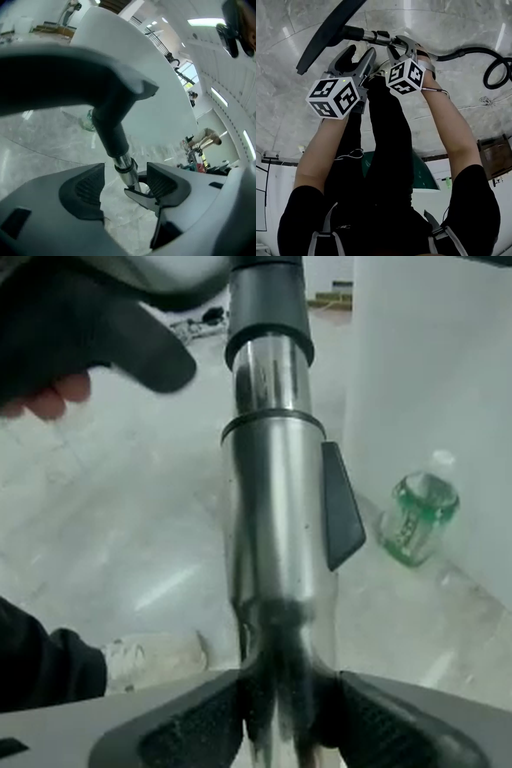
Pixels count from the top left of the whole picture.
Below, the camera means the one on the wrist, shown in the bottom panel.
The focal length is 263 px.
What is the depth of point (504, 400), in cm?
26.3
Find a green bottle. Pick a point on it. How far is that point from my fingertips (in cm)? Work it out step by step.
Where the fingertips would meet: at (275, 669), depth: about 10.7 cm
Green bottle: at (424, 517), depth: about 36.6 cm
Forward = object depth - fingertip depth = 36.6 - 10.7 = 25.9 cm
Right of the fingertips: about 20.3 cm
Down from the fingertips: about -9.5 cm
Straight-line distance = sqrt(forward^2 + right^2 + down^2) = sqrt(25.9^2 + 20.3^2 + (-9.5)^2) = 34.3 cm
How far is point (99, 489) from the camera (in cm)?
65.2
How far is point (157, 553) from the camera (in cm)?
51.3
